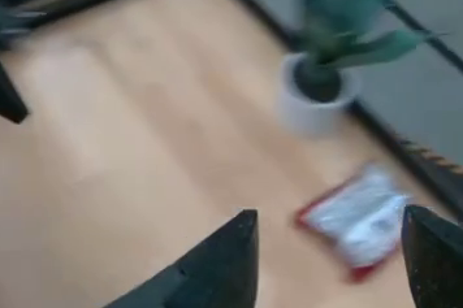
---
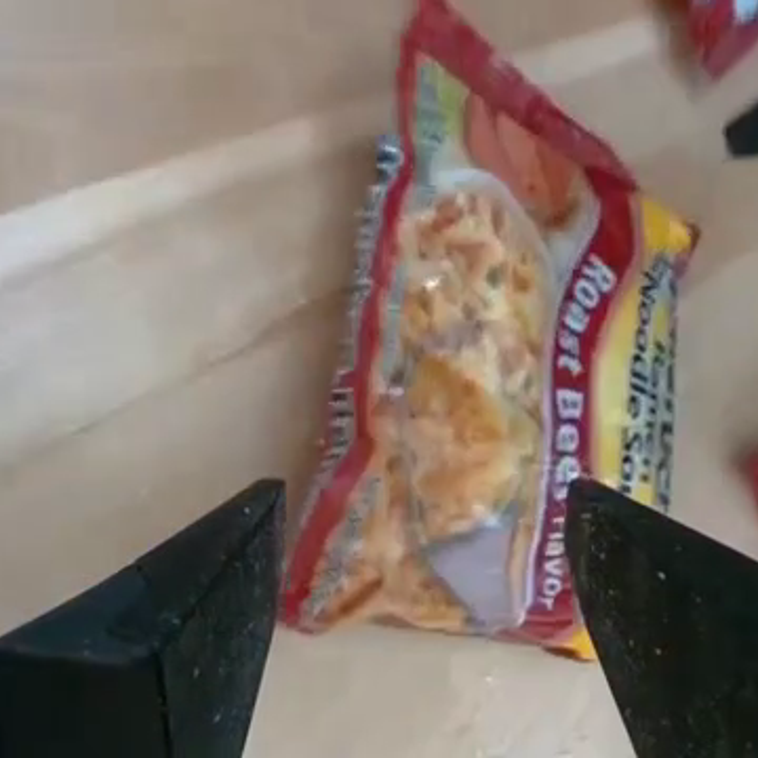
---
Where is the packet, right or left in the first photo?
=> right
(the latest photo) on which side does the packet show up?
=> right
